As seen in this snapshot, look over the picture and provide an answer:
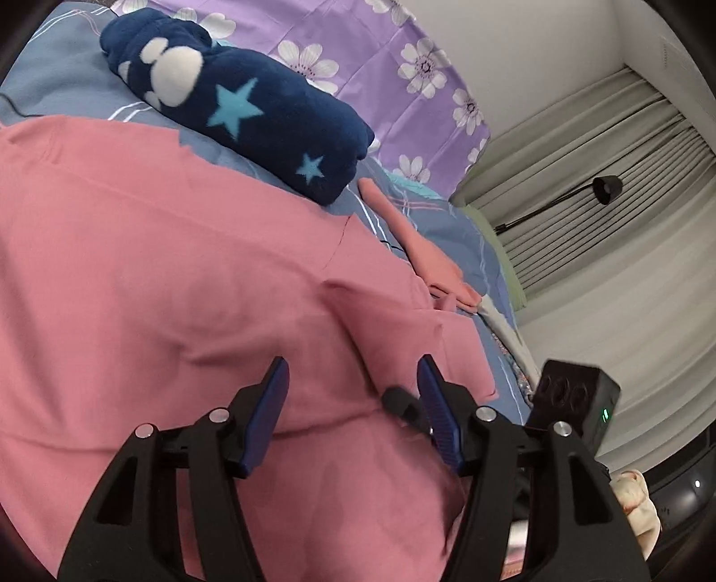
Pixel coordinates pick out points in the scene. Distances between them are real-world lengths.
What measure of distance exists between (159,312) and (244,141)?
17.0 centimetres

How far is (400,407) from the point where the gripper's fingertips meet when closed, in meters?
0.06

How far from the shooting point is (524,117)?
1164 mm

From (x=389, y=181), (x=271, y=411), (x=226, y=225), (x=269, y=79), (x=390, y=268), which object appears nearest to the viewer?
(x=271, y=411)

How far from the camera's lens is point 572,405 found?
129mm

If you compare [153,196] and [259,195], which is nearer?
[153,196]

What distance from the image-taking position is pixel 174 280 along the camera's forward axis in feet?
0.38

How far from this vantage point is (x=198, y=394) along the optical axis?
0.11 m

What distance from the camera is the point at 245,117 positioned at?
18.6cm

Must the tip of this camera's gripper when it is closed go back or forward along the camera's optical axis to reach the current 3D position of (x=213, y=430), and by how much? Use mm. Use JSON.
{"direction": "back", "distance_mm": 64}

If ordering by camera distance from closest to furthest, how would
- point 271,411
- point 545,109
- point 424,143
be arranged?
point 271,411 < point 424,143 < point 545,109

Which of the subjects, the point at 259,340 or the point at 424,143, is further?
the point at 424,143

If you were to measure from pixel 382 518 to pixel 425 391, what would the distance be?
0.341 feet

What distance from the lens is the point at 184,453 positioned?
0.06 metres

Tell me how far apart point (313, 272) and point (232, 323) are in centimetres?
8.0

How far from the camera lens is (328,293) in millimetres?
192

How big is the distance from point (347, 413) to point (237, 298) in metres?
0.09

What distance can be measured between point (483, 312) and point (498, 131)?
1.28 meters

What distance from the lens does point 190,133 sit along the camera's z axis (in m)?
0.18

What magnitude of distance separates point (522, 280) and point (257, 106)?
131.2 cm

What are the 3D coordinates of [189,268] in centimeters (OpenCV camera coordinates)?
(-8.6, -1.2, 12.4)

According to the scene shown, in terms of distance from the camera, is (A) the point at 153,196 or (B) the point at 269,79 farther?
(B) the point at 269,79

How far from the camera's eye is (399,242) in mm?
389

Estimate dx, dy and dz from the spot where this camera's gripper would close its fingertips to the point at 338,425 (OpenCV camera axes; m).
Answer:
(-0.010, 0.046, 0.022)

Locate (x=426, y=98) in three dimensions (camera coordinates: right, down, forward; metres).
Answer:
(0.266, -0.718, 0.817)

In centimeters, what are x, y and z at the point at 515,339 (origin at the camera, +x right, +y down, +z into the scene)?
(43.6, 13.0, 64.8)

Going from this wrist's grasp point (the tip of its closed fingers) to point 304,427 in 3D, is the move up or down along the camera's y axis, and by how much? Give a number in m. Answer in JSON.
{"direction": "down", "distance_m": 0.040}
